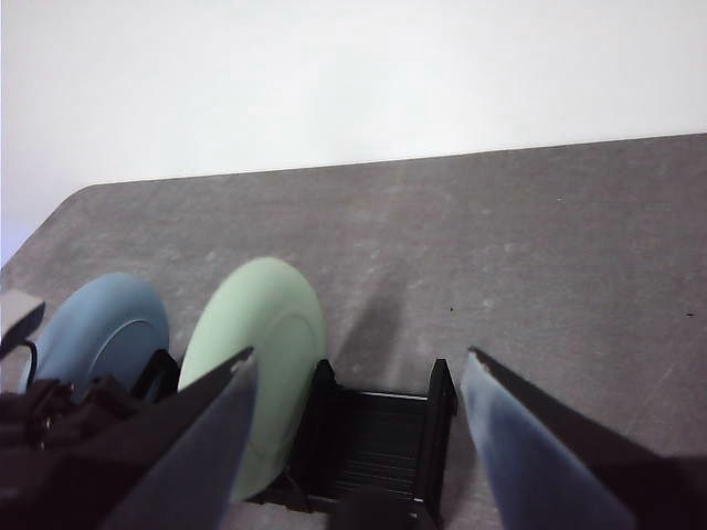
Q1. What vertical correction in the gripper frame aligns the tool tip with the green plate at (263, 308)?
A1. You'd move 9.1 centimetres down.

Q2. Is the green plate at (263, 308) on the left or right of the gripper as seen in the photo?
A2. Left, as far as I can tell.

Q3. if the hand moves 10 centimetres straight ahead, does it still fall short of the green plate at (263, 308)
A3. Yes.

